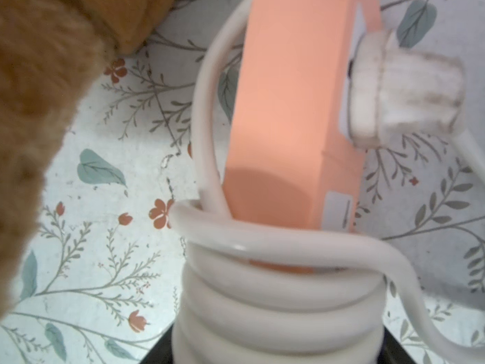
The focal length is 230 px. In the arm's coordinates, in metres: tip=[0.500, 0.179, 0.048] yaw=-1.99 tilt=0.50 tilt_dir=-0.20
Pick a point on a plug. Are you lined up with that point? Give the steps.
Plug: at (404, 94)
Going straight down, the gripper lands at: (284, 294)
Offset right in the picture ≈ 0.040 m
Offset up in the picture ≈ 0.078 m
Picture right, in the arm's axes = (cos(yaw), sin(yaw)) = (cos(-1.99), sin(-1.99)) = (-0.407, -0.913)
Picture up, in the arm's axes = (-sin(yaw), cos(yaw)) = (0.913, -0.407)
Move = offset right · picture right + offset up · picture up = 0.040 · (-0.407, -0.913) + 0.078 · (0.913, -0.407) = (0.055, -0.068) m
Target = tip + move = (0.500, 0.179) + (0.055, -0.068) = (0.555, 0.111) m
Distance to move = √(0.055² + (-0.068)²) = 0.087 m
Lined up (within 0.02 m)? 0.087 ≥ 0.02, so no
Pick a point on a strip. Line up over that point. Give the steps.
Strip: at (288, 114)
Going straight down, the gripper lands at: (284, 294)
Offset right in the picture ≈ 0.005 m
Offset up in the picture ≈ 0.071 m
Picture right, in the arm's axes = (cos(yaw), sin(yaw)) = (cos(-1.99), sin(-1.99)) = (-0.407, -0.913)
Picture up, in the arm's axes = (-sin(yaw), cos(yaw)) = (0.913, -0.407)
Move = offset right · picture right + offset up · picture up = 0.005 · (-0.407, -0.913) + 0.071 · (0.913, -0.407) = (0.063, -0.033) m
Target = tip + move = (0.500, 0.179) + (0.063, -0.033) = (0.563, 0.146) m
Distance to move = √(0.063² + (-0.033)²) = 0.071 m
Already lined up (within 0.02 m)? 0.071 ≥ 0.02, so no
